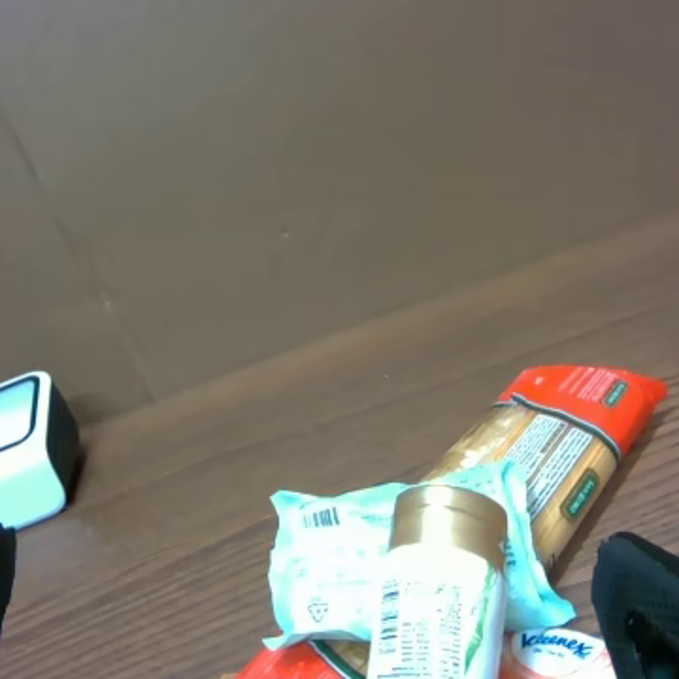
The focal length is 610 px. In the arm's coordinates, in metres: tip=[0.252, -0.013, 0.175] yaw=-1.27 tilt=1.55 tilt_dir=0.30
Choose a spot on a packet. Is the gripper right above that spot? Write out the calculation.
Packet: pixel (332, 536)
Spot straight below the gripper: below the picture
Offset right in the picture: about -0.035 m
Offset up in the picture: about 0.150 m
Picture right, in the arm's axes = (cos(yaw), sin(yaw)) = (cos(-1.27), sin(-1.27)) = (0.296, -0.955)
Picture up, in the arm's axes = (-sin(yaw), cos(yaw)) = (0.955, 0.296)
Move = offset right * picture right + offset up * picture up = -0.035 * (0.296, -0.955) + 0.150 * (0.955, 0.296) = (0.133, 0.078) m
Goal = tip + move = (0.252, -0.013) + (0.133, 0.078) = (0.385, 0.065) m
Length of the move = sqrt(0.133^2 + 0.078^2) = 0.154 m
Lined up (within 0.02 m)? 0.154 >= 0.02, so no
